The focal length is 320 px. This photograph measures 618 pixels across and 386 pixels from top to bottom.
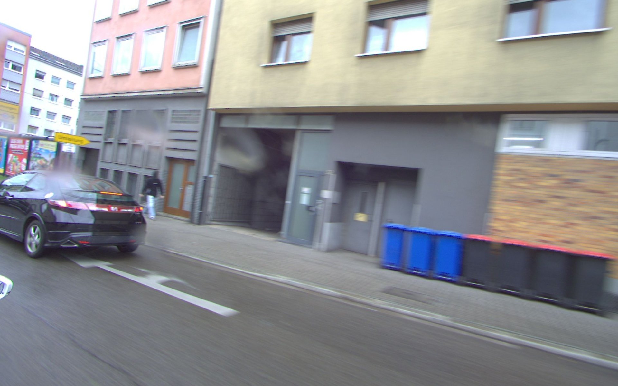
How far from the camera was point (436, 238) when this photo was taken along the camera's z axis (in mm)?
7412

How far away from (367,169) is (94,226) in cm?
680

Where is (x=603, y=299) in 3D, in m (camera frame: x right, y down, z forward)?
(5.08, 1.63, 5.49)

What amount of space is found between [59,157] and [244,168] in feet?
41.7

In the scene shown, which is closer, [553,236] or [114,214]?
[114,214]

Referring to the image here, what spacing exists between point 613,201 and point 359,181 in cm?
566

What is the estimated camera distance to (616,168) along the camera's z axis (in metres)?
5.99

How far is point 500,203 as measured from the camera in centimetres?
691

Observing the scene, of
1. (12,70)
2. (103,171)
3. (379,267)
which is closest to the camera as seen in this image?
(379,267)

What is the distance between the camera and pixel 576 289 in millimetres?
5754

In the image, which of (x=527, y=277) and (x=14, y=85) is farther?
(x=14, y=85)

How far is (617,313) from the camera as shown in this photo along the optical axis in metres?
5.85

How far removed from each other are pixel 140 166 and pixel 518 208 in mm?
13872

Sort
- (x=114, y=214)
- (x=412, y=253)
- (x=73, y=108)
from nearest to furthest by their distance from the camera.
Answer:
(x=114, y=214), (x=412, y=253), (x=73, y=108)

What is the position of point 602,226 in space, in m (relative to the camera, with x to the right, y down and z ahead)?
(5.54, 0.45, 6.02)

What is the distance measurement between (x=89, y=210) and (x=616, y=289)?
942cm

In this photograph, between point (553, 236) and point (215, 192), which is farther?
point (215, 192)

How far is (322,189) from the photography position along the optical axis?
9.45 m

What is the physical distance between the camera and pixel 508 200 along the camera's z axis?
22.4 feet

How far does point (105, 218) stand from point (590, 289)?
8441 mm

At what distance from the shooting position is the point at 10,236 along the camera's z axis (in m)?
5.68

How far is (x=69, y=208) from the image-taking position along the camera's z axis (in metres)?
5.11

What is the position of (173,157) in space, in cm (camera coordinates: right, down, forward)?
(-553, -172, 1283)
